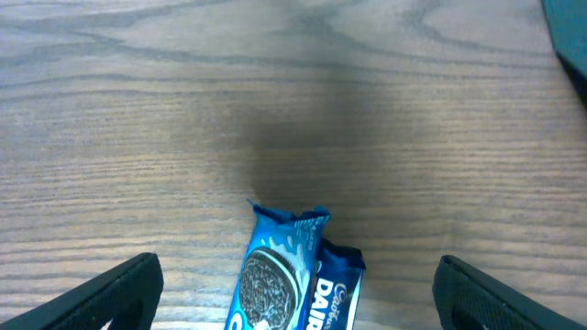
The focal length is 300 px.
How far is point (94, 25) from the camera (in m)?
0.261
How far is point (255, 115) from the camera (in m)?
0.239
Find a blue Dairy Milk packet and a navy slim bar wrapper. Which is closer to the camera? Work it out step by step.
Blue Dairy Milk packet: pixel (270, 306), depth ≈ 16.6 cm
Navy slim bar wrapper: pixel (341, 264), depth ≈ 18.9 cm
Depths: 16.6 < 18.9
Closer to the camera: blue Dairy Milk packet
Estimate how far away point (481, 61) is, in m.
0.248
